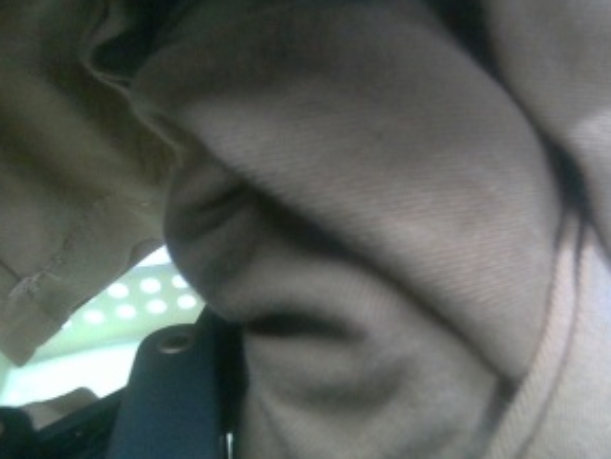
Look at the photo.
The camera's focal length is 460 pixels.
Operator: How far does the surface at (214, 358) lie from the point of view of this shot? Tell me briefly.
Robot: Roughly 7.6 cm from the viewpoint.
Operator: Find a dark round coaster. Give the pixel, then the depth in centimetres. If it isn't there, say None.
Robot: None
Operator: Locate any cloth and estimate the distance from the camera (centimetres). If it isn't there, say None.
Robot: (398, 193), 5.6 cm
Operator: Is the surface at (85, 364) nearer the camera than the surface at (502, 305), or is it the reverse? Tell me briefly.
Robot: The closer one is the surface at (502, 305).
